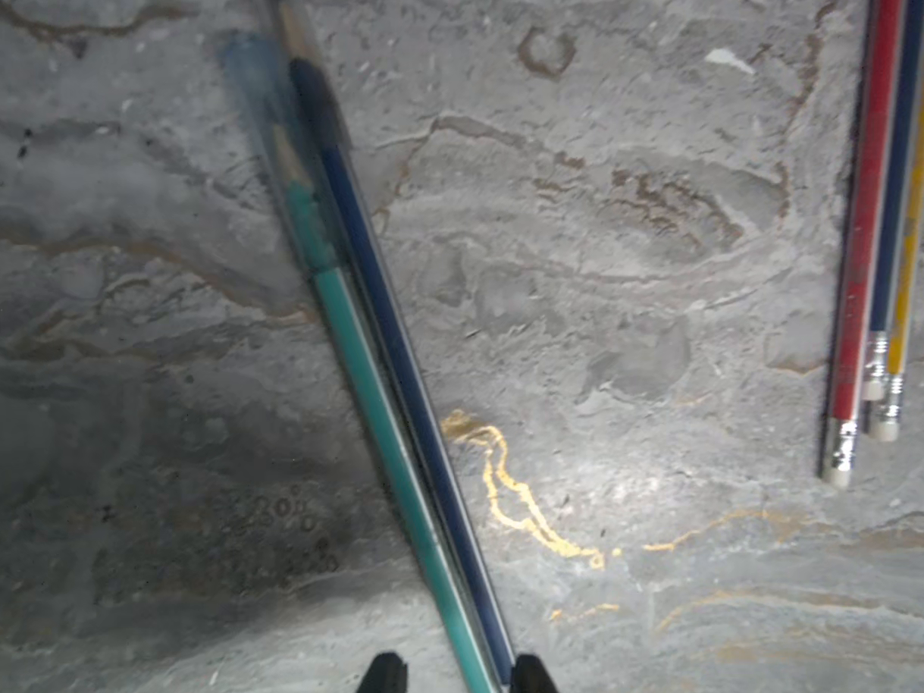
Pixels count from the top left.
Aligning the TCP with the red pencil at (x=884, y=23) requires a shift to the right.
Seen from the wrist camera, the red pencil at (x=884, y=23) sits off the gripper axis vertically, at 11.2 cm up.
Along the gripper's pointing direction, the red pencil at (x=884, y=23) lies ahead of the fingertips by 10.7 cm.
